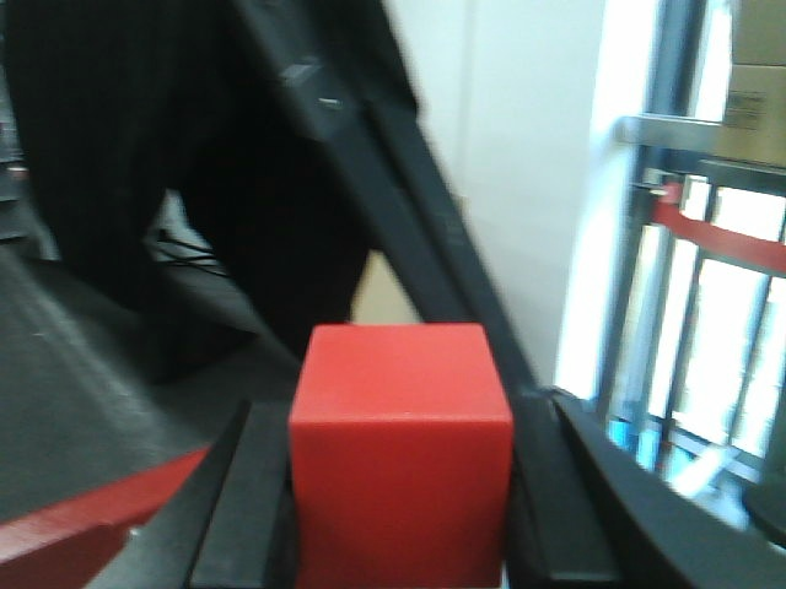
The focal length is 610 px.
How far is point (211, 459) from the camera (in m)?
0.094
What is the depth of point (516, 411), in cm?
11.0
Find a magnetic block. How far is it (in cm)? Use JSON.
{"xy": [402, 422], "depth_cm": 8.3}
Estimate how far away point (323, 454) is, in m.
0.084
